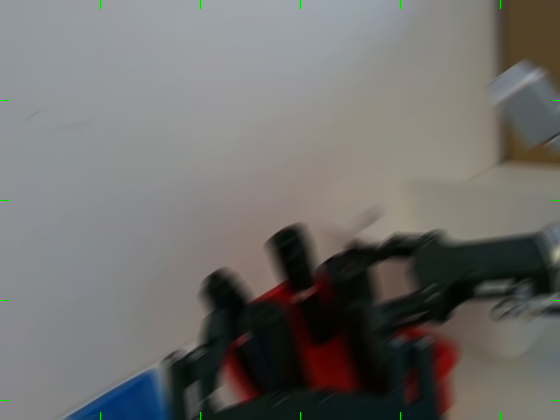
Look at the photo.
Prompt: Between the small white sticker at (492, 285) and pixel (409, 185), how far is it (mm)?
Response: 364 millimeters

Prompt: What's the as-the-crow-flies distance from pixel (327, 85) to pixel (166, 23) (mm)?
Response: 263 millimeters

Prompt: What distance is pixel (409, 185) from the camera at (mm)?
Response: 596 millimeters

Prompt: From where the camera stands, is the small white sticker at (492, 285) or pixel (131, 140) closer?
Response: the small white sticker at (492, 285)

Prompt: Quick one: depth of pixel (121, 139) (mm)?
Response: 439 millimeters

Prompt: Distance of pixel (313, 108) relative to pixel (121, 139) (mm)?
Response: 298 millimeters

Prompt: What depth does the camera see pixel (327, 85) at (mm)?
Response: 572 millimeters

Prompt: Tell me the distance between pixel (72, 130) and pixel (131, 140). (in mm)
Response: 67 millimeters

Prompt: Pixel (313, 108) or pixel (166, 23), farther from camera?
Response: pixel (313, 108)

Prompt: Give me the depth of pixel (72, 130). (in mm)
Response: 411 millimeters

